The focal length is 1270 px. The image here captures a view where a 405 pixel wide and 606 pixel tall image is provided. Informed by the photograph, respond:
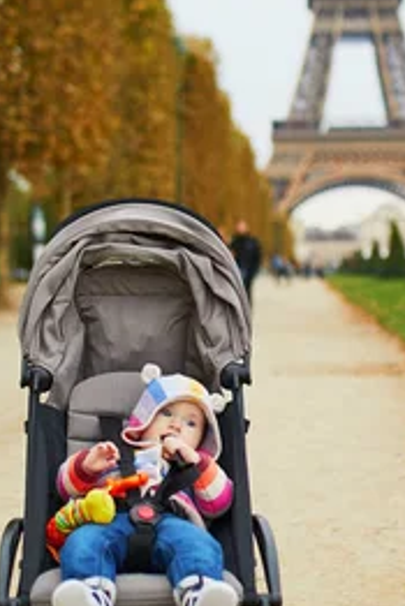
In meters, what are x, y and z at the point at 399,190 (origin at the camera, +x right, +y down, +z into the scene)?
(11.53, -6.58, 74.04)

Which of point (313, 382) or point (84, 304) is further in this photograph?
point (313, 382)

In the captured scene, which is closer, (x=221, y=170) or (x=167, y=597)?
(x=167, y=597)

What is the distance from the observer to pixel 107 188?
38866 mm

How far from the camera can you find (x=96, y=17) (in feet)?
86.2

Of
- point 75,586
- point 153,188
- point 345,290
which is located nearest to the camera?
point 75,586

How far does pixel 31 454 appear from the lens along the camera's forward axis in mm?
3754

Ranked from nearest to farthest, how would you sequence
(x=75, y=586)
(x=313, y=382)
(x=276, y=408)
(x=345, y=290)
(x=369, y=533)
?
(x=75, y=586) < (x=369, y=533) < (x=276, y=408) < (x=313, y=382) < (x=345, y=290)

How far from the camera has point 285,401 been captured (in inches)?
475

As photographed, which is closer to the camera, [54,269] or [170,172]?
[54,269]

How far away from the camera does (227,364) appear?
4.03 m

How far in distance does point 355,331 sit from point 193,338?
18.7 meters

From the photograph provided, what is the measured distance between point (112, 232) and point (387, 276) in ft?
158

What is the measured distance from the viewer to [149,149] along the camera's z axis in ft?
124

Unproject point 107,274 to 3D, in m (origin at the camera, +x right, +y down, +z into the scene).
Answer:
(-0.32, -0.10, 4.28)

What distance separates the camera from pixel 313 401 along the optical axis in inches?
476

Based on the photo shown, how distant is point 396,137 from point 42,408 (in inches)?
2683

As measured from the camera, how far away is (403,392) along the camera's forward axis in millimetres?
12978

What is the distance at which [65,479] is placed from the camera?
3775 millimetres

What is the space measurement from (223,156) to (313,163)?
17.2m

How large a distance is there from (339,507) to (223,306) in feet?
11.3

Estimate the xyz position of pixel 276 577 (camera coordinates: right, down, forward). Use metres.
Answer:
(0.21, 0.76, 3.57)

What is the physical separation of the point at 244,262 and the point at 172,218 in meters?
17.7
